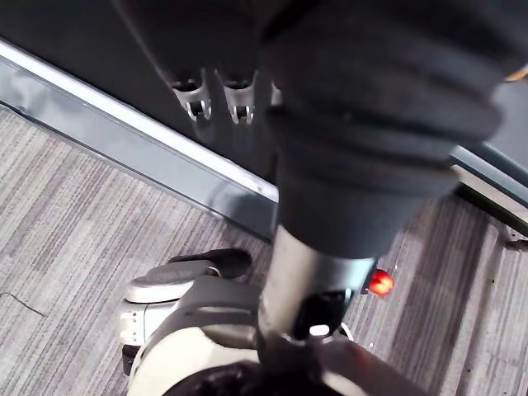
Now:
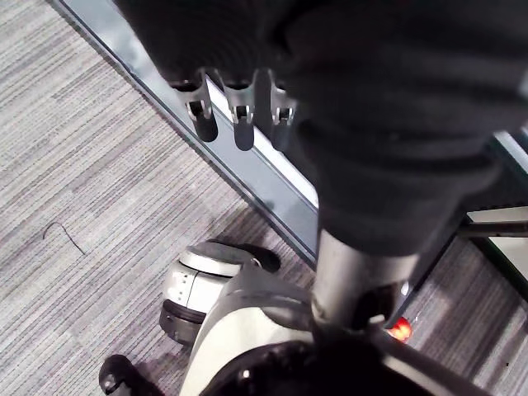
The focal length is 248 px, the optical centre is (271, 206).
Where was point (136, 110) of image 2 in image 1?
[50, 150]
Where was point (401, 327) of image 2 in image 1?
[382, 280]
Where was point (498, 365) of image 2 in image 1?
[485, 285]
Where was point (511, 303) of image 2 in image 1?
[480, 223]
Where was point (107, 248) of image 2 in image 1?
[66, 302]
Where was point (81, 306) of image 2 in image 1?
[59, 368]
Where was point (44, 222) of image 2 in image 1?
out of view
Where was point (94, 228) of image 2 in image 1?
[45, 286]
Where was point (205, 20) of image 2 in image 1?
on the gripper
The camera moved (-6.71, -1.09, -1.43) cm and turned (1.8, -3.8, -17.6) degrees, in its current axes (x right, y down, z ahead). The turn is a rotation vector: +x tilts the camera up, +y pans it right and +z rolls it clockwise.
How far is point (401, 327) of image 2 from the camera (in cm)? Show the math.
Same point in image 1: (382, 280)
Lens distortion: small
With the camera's turn undone = (382, 280) rotated by (-1.8, 3.8, 17.6) degrees = (373, 325)
Disparity in x = 373 - 401 = -28 px
Pixels from centre = 373 - 271 = 102 px
Depth = (focal length · move right - pixels from centre · move ahead) / disparity = (248 · (-6.71) - 102 · (-1.43)) / (-28) = (-1664.08 - (-145.86)) / (-28) = -1518.22 / (-28) = 54.2 cm
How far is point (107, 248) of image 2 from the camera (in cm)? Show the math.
Same point in image 1: (66, 302)
Lens distortion: small
With the camera's turn undone = (66, 302) rotated by (-1.8, 3.8, 17.6) degrees = (71, 244)
Disparity in x = 71 - 107 = -36 px
Pixels from centre = 71 - 271 = -200 px
Depth = (focal length · move right - pixels from centre · move ahead) / disparity = (248 · (-6.71) - (-200) · (-1.43)) / (-36) = (-1664.08 - 286) / (-36) = -1950.08 / (-36) = 54.2 cm
